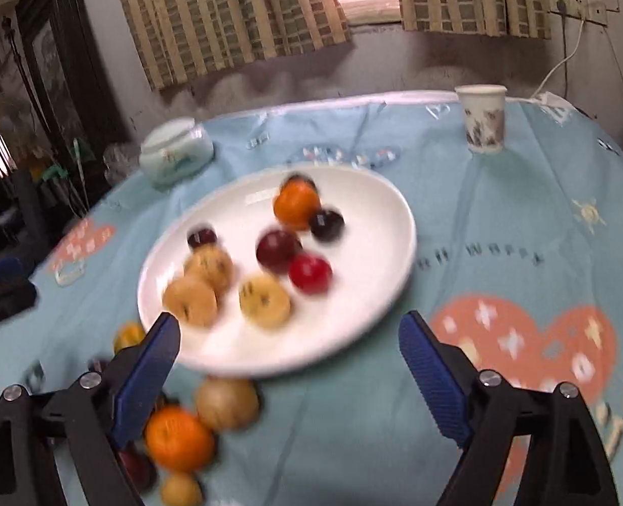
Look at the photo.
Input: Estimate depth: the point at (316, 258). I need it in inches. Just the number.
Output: 9.3
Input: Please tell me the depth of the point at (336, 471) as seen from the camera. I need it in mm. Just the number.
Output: 148
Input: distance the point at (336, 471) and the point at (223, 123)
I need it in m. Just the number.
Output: 0.704
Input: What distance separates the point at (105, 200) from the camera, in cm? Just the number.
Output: 50.1
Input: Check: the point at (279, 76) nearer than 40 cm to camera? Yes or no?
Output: No.
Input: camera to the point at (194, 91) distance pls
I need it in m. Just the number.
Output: 1.151
